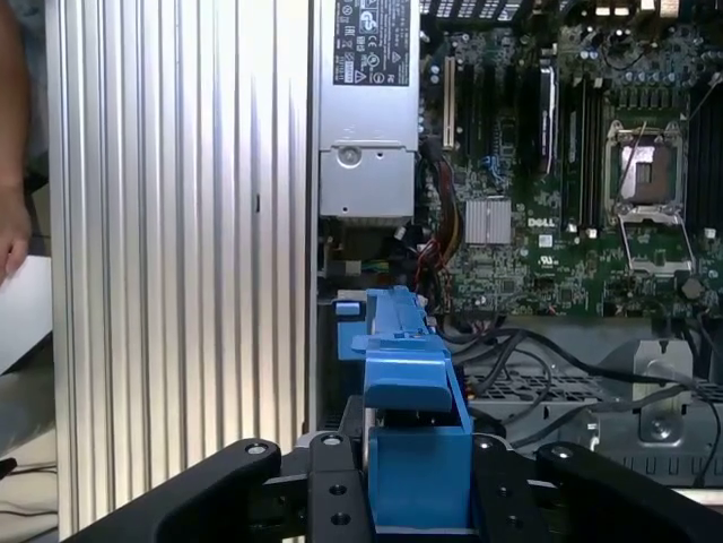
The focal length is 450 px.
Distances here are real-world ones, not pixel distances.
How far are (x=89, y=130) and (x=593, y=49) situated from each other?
508 millimetres

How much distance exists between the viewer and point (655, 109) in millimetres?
429

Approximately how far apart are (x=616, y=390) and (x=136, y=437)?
0.47 metres

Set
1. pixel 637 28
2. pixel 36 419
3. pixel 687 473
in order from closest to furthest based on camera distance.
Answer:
1. pixel 687 473
2. pixel 637 28
3. pixel 36 419

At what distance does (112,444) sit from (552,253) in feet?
1.62

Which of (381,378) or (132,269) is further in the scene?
(132,269)

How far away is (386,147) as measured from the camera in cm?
29.4

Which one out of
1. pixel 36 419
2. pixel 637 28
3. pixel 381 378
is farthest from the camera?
pixel 36 419

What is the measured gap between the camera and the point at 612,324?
1.490 feet

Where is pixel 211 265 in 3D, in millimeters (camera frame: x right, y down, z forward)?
(-155, -13, 465)

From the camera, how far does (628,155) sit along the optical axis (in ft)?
1.41

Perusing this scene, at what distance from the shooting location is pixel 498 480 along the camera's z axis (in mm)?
101

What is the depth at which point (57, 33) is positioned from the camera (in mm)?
457

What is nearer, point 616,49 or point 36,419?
point 616,49

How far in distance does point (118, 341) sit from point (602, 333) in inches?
19.71

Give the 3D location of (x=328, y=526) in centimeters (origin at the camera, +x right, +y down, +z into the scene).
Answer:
(-0.6, 4.6, 8.2)

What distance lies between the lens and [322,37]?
28.9cm

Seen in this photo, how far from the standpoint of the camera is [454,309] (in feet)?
1.45

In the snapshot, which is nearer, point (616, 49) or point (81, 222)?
point (616, 49)

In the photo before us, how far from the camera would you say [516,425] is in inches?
14.47

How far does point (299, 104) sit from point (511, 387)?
347mm

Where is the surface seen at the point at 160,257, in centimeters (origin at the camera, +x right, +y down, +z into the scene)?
(-20.8, -2.1, 46.4)

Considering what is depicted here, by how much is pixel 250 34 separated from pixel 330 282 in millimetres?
297
